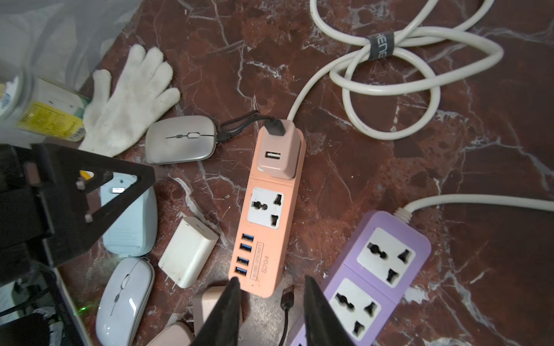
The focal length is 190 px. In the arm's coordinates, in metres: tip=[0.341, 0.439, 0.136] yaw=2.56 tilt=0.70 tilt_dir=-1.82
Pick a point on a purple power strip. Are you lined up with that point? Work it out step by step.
Purple power strip: pixel (375, 269)
Going straight down, the gripper lands at: (302, 246)
Gap right in the picture ~ 0.064 m
Gap up in the picture ~ -0.010 m
Picture right, in the arm's axes = (cos(yaw), sin(yaw)) = (cos(2.56), sin(2.56)) = (-0.836, 0.549)
Picture up, in the arm's axes = (-sin(yaw), cos(yaw)) = (-0.549, -0.836)
Move = gap right * picture right + gap up * picture up = 0.064 * (-0.836, 0.549) + (-0.010) * (-0.549, -0.836) = (-0.048, 0.043) m
Target = tip + move = (0.341, 0.439) + (-0.048, 0.043) = (0.293, 0.482) m
Distance to move = sqrt((-0.048)**2 + 0.043**2) = 0.064 m
Lined up (within 0.02 m)? 0.064 >= 0.02, so no
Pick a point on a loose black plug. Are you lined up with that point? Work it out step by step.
Loose black plug: pixel (288, 296)
Going straight down, the gripper lands at: (302, 246)
Gap right in the picture ~ -0.014 m
Gap up in the picture ~ -0.041 m
Picture right, in the arm's axes = (cos(yaw), sin(yaw)) = (cos(2.56), sin(2.56)) = (-0.836, 0.549)
Picture up, in the arm's axes = (-sin(yaw), cos(yaw)) = (-0.549, -0.836)
Move = gap right * picture right + gap up * picture up = -0.014 * (-0.836, 0.549) + (-0.041) * (-0.549, -0.836) = (0.034, 0.027) m
Target = tip + move = (0.341, 0.439) + (0.034, 0.027) = (0.375, 0.466) m
Distance to move = sqrt(0.034**2 + 0.027**2) = 0.043 m
Lined up (within 0.02 m)? 0.043 >= 0.02, so no
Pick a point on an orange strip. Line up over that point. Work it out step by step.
Orange strip: pixel (267, 224)
Going straight down, the gripper lands at: (302, 246)
Gap right in the picture ~ -0.031 m
Gap up in the picture ~ 0.023 m
Picture right, in the arm's axes = (cos(yaw), sin(yaw)) = (cos(2.56), sin(2.56)) = (-0.836, 0.549)
Picture up, in the arm's axes = (-sin(yaw), cos(yaw)) = (-0.549, -0.836)
Move = gap right * picture right + gap up * picture up = -0.031 * (-0.836, 0.549) + 0.023 * (-0.549, -0.836) = (0.013, -0.036) m
Target = tip + move = (0.341, 0.439) + (0.013, -0.036) = (0.354, 0.403) m
Distance to move = sqrt(0.013**2 + (-0.036)**2) = 0.038 m
Lined up to begin with (within 0.02 m)? 0.038 >= 0.02, so no
